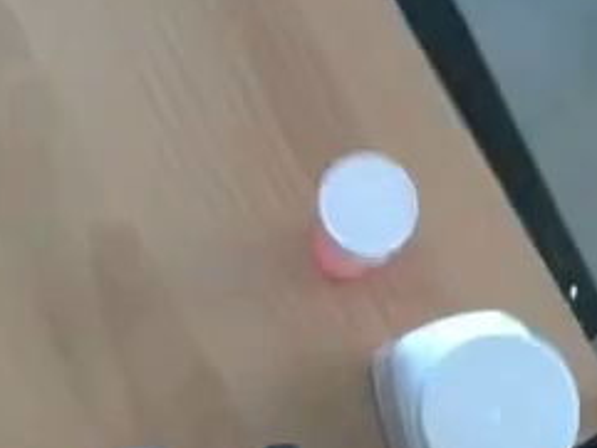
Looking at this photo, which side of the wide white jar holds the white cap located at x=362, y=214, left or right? left
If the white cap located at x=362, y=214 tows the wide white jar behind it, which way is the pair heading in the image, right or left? left
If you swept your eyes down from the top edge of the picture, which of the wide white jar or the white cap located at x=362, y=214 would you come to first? the white cap
